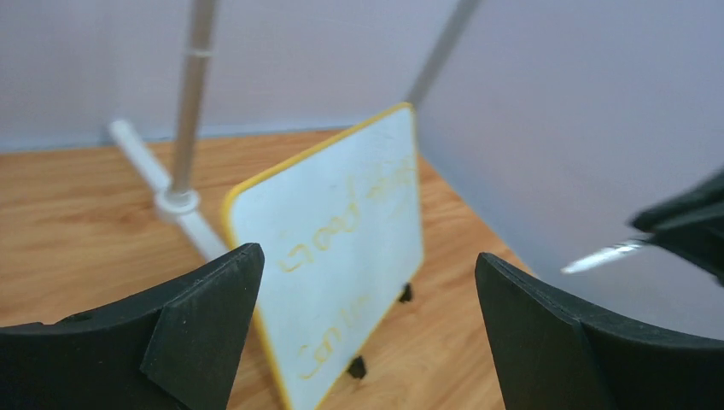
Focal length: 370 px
nearer the camera? the spot at column 215, row 149 or the spot at column 8, row 251
Reply in plain English. Of the spot at column 215, row 149 and the spot at column 8, row 251, the shallower in depth is the spot at column 8, row 251.
Depth estimate for the spot at column 220, row 159, please. Reply in plain English. From the lens, the spot at column 220, row 159 is about 25.8 inches away.
Checking: how far is the spot at column 406, row 388 from my camera right now? Reply in plain English. The distance between the camera and the spot at column 406, row 388 comes out to 19.5 inches.
